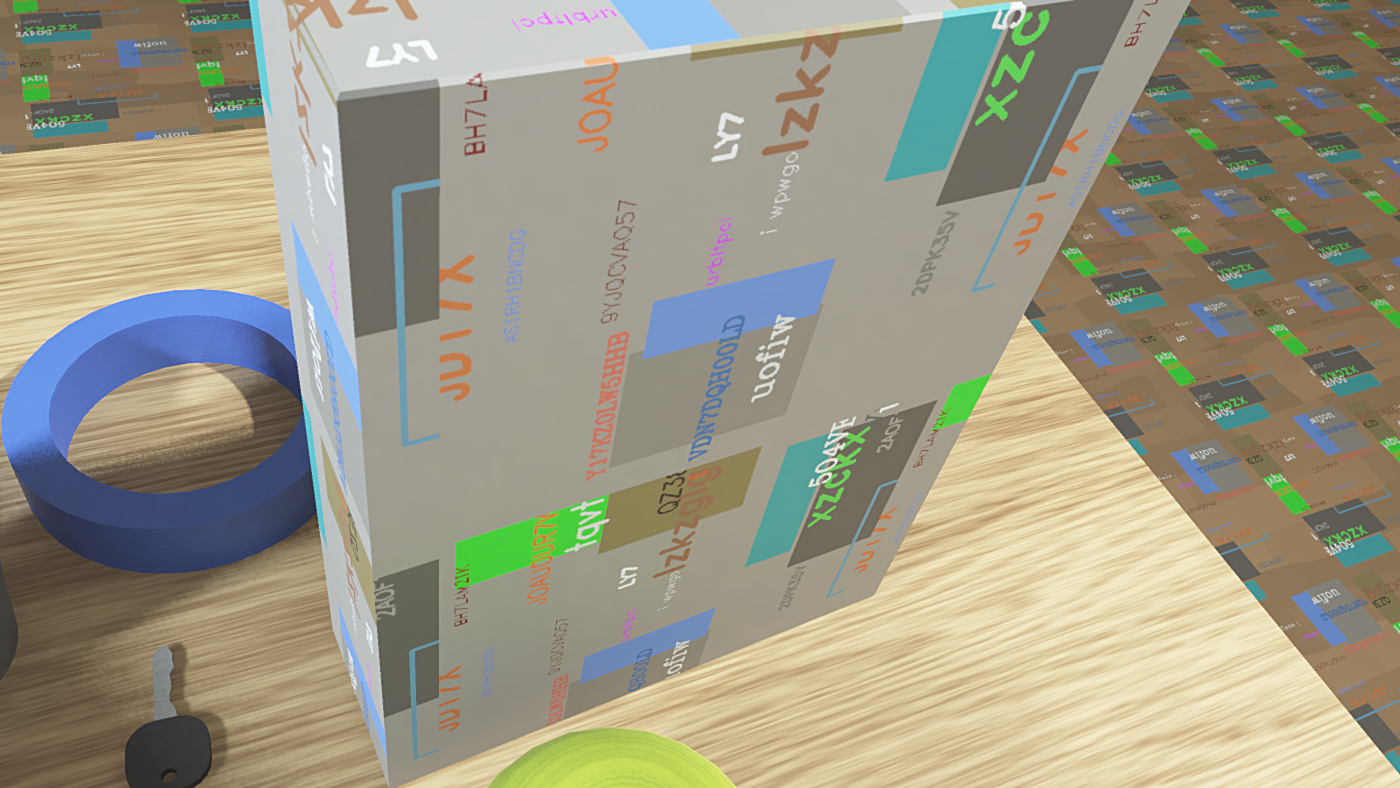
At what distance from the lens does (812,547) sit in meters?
0.33

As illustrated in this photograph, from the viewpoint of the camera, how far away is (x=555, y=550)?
0.868 feet

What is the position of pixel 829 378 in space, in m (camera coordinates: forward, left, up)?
(0.267, -0.030, 0.004)

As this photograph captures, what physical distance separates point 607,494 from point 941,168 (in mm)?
102

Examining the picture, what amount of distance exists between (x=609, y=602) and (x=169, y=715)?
0.433 feet

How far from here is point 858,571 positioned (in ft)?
1.20

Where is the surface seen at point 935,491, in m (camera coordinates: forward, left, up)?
(0.426, -0.088, -0.037)

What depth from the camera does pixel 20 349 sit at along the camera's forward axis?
0.40 meters

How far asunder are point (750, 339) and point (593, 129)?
75 millimetres

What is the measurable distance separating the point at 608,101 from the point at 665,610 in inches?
7.03

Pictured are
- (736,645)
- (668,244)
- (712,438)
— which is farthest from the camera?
(736,645)

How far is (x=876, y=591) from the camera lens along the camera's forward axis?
391mm

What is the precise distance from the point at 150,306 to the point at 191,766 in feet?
0.53

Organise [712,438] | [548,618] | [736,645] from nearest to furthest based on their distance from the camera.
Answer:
[712,438] → [548,618] → [736,645]

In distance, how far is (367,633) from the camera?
0.27 m

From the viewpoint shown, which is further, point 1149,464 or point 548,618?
point 1149,464

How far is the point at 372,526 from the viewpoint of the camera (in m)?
0.22

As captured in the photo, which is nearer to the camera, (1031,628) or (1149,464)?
(1031,628)

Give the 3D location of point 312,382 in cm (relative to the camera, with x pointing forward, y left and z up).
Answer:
(24.4, 8.3, 0.2)

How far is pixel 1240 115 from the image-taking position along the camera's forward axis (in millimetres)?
1958

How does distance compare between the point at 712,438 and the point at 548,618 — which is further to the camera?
the point at 548,618

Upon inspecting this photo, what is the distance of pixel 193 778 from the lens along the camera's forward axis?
0.31 metres

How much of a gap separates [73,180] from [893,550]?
1.165ft
